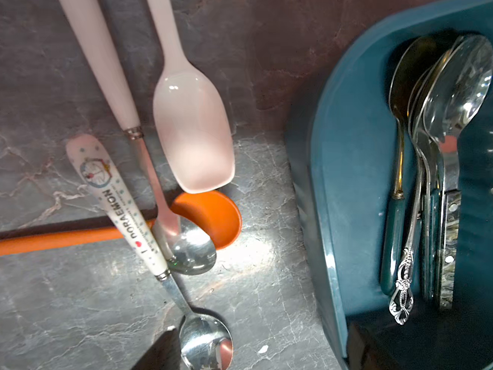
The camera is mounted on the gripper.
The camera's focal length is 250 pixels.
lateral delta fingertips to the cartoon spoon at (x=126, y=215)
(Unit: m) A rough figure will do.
left: 0.07 metres
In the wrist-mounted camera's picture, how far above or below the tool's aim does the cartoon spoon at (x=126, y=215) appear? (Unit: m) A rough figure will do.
up: 0.02 metres
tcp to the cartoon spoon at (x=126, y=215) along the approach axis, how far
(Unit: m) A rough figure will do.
0.05 metres
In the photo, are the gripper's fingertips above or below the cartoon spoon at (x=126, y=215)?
below
